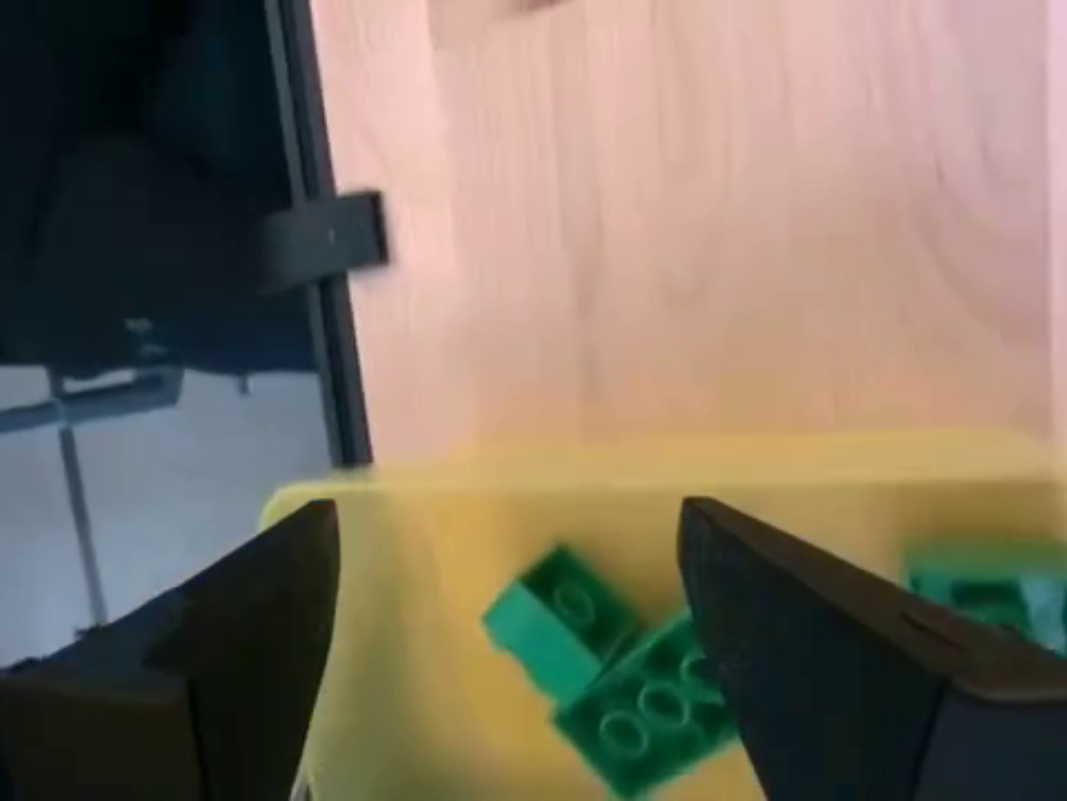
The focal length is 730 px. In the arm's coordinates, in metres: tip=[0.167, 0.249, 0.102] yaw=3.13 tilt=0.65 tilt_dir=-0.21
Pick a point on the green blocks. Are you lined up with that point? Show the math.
Green blocks: pixel (556, 612)
Going straight down, the gripper lands at: (714, 400)
Gap right in the image ~ -0.030 m
Gap up in the image ~ -0.061 m
Image right, in the arm's axes = (cos(yaw), sin(yaw)) = (cos(3.13), sin(3.13)) = (-1.000, 0.012)
Image up, in the arm's axes = (-sin(yaw), cos(yaw)) = (-0.012, -1.000)
Move = gap right * image right + gap up * image up = -0.030 * (-1.000, 0.012) + (-0.061) * (-0.012, -1.000) = (0.031, 0.061) m
Target = tip + move = (0.167, 0.249) + (0.031, 0.061) = (0.198, 0.310) m
Length of the move = sqrt(0.031**2 + 0.061**2) = 0.068 m
Lined up (within 0.02 m)? 0.068 >= 0.02, so no
